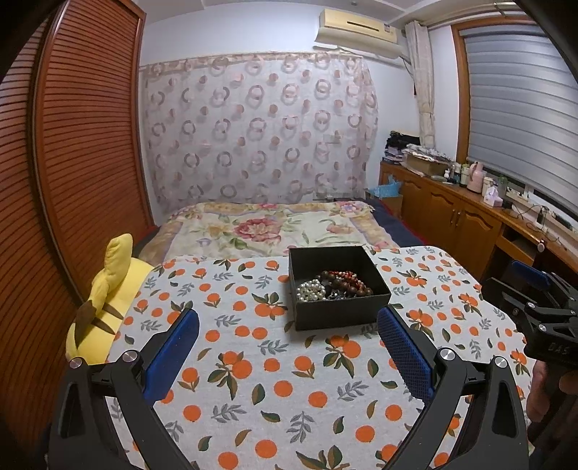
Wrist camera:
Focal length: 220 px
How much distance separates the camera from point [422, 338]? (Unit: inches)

Maybe 2.9in.

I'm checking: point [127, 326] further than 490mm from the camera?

no

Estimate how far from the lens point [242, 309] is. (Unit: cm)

32.2cm or so.

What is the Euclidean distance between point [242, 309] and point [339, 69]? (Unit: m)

Looks like 2.293m.

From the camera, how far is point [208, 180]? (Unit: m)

1.998m, roughly.

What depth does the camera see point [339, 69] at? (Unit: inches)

The camera is 63.5in from point [339, 69].

